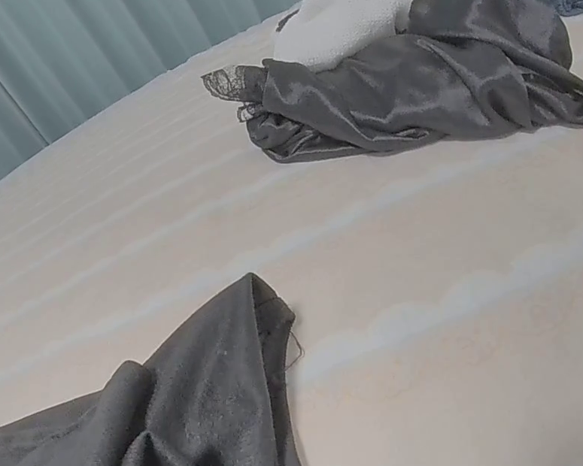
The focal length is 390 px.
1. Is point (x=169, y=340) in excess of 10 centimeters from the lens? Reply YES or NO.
YES
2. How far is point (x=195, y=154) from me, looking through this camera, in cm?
37.1 centimeters
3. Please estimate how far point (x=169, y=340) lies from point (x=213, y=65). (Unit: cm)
76.5 centimeters
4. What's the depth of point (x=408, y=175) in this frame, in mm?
215 millimeters
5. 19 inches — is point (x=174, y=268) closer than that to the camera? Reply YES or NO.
YES
